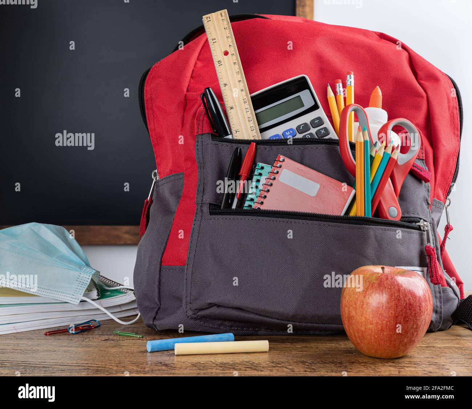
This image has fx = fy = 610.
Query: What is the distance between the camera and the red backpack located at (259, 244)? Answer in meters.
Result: 0.635 meters
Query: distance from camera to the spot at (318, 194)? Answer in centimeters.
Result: 65.4 centimeters
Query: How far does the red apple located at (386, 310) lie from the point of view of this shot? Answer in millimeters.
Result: 566 millimeters
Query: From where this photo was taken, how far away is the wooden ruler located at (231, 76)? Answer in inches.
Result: 27.1 inches
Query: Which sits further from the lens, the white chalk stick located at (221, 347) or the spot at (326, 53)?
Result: The spot at (326, 53)
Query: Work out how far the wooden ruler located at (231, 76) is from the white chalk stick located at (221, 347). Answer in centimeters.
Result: 30.0 centimeters
